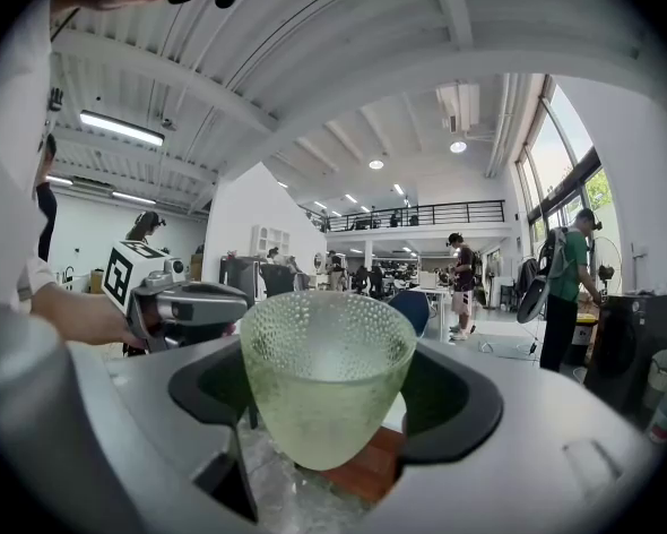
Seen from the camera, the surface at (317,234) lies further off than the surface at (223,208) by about 11.1ft.
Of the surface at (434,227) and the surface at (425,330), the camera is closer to the surface at (425,330).
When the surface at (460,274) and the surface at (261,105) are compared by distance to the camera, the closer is the surface at (261,105).
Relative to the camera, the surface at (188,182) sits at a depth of 9.2ft.
